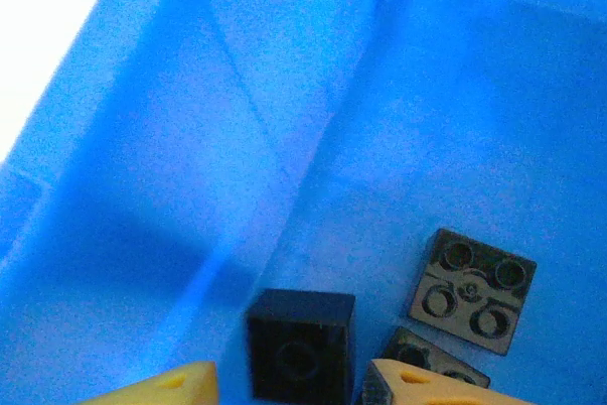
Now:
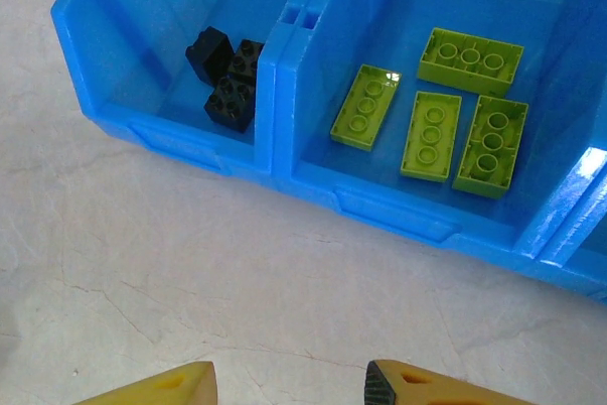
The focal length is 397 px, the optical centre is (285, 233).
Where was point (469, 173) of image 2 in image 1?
out of view
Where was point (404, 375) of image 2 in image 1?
on the gripper
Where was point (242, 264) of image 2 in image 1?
out of view
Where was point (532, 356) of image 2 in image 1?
out of view
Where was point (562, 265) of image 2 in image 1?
out of view
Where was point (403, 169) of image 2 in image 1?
out of view
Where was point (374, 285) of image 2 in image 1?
out of view
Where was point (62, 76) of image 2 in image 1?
hidden
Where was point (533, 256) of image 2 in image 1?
out of view
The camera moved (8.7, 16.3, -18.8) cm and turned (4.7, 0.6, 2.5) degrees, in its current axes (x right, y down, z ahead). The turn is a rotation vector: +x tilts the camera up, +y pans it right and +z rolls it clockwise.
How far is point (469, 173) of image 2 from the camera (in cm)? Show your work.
Match in image 1: out of view, so can't triangulate
Estimated depth ≈ 26.5 cm
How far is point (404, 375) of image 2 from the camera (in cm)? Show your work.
Match in image 1: it moves with the camera, so can't triangulate
Estimated depth ≈ 8.1 cm
